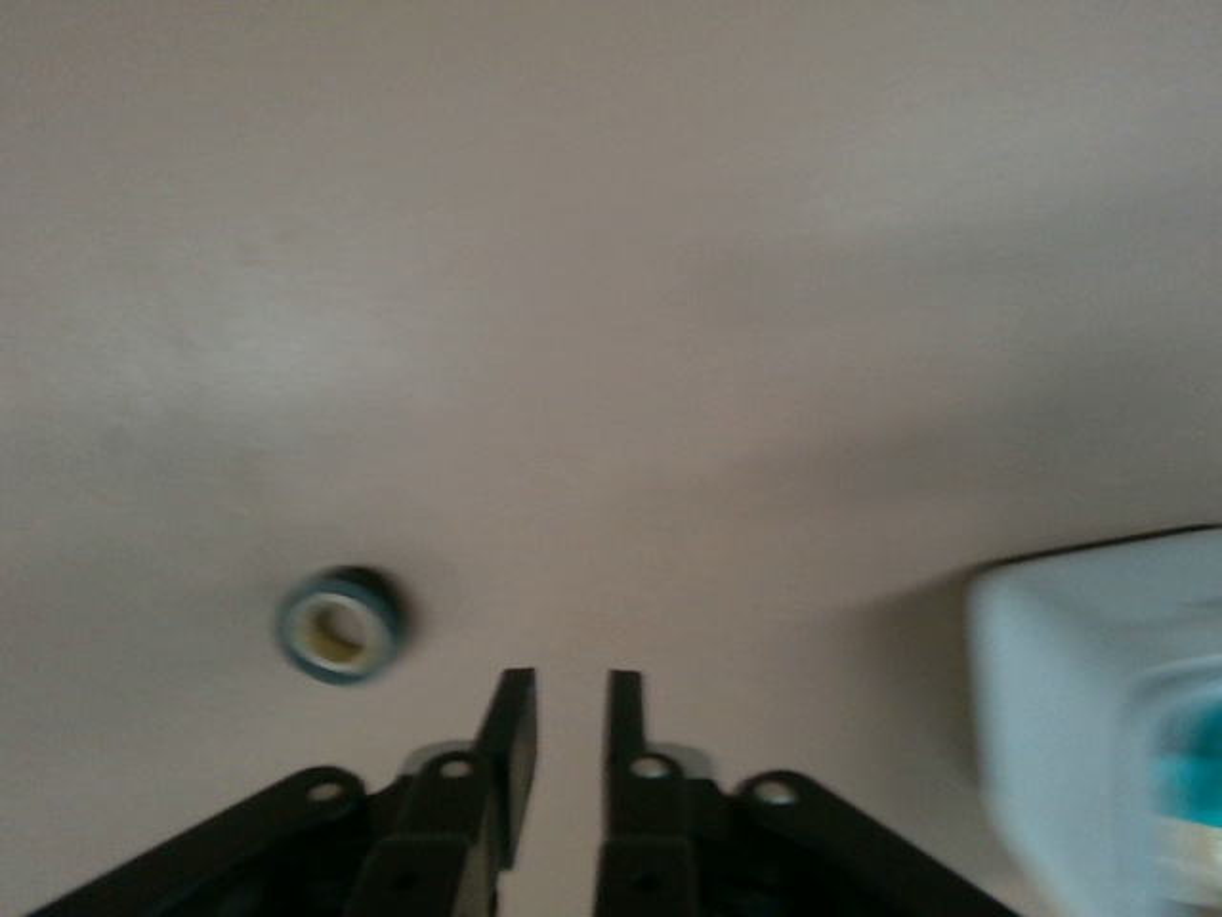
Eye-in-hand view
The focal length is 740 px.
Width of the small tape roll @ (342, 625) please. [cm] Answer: 5.3 centimeters
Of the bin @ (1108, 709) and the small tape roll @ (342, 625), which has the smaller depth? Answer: the bin
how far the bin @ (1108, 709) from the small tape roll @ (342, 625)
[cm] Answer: 30.5 centimeters
